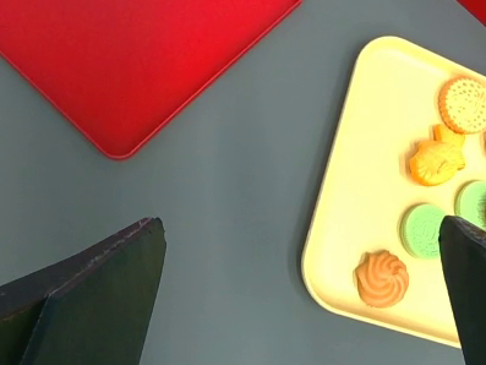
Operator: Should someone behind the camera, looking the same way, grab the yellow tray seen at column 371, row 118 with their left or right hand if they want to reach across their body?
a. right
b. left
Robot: b
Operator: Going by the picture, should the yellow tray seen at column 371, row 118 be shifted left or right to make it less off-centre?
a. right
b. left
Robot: b
